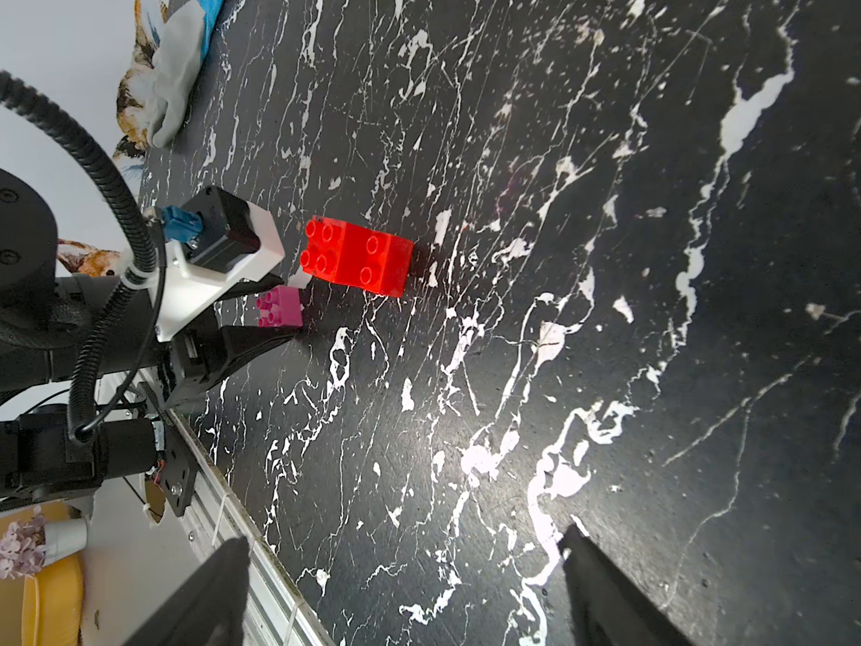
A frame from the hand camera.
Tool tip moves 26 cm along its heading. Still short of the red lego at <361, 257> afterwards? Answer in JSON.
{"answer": false}
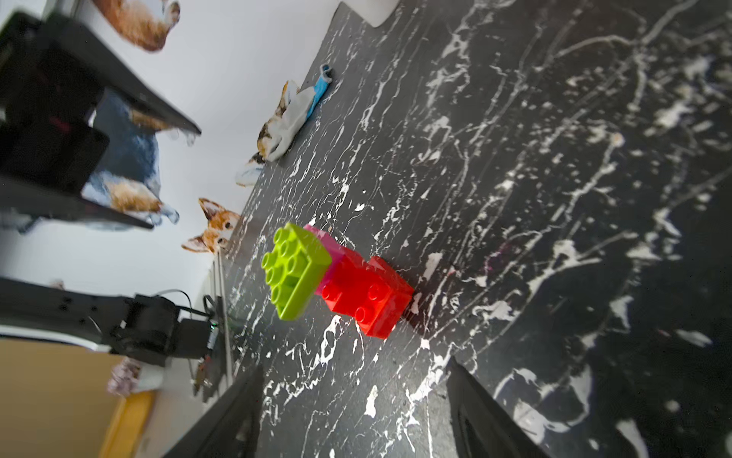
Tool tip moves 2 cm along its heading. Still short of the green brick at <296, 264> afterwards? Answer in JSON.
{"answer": true}
